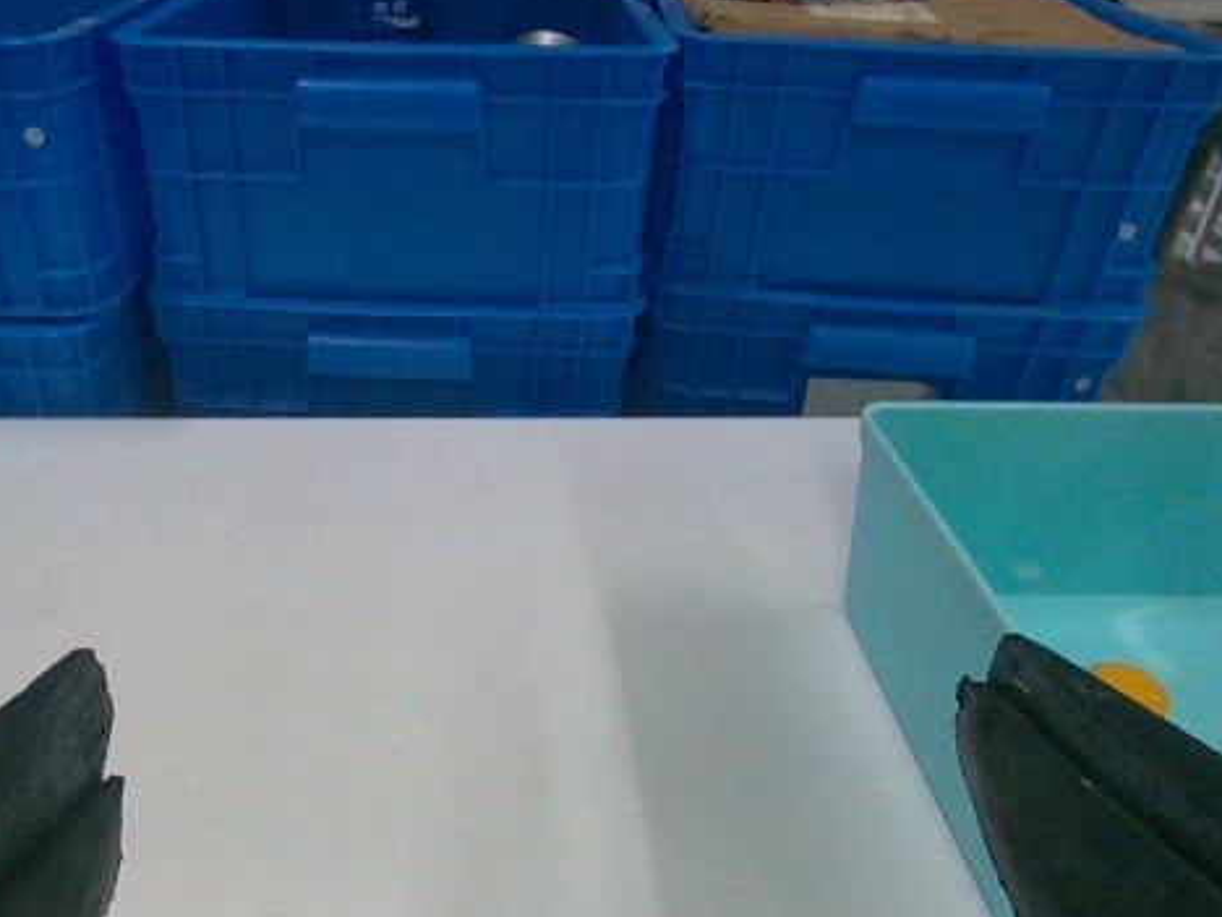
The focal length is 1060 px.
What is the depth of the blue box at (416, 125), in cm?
60.4
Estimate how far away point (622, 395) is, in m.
0.764
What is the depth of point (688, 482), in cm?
57.9
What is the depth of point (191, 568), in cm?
51.5
